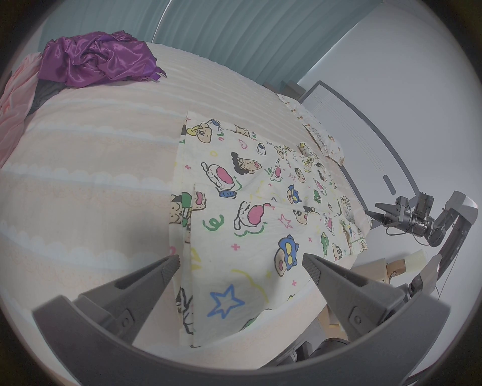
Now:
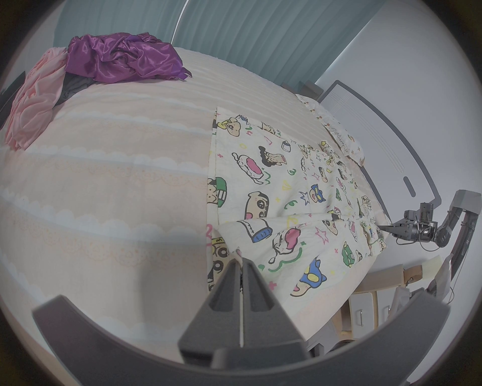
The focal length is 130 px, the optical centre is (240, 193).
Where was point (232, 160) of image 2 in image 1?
[200, 171]
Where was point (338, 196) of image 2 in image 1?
[317, 198]
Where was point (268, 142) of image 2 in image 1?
[242, 145]
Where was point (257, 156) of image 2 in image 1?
[228, 164]
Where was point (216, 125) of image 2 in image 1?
[185, 132]
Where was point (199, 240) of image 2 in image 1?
hidden
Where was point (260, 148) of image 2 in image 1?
[232, 154]
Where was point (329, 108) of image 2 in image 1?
[310, 108]
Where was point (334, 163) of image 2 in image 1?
[312, 164]
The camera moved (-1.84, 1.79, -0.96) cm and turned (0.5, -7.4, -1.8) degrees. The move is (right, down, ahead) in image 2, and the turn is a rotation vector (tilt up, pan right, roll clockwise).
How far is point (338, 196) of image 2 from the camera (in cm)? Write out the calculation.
In image 1: (317, 198)
Lens distortion: too large to triangulate
Estimated depth ~ 28.9 cm
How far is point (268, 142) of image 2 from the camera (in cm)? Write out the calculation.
In image 1: (242, 145)
Lens distortion: small
Without the rotation = (242, 145) rotated by (-0.5, 7.4, 1.8) degrees = (260, 146)
Shift in x = 260 - 268 = -8 px, too small to triangulate
Estimated depth ~ 24.0 cm
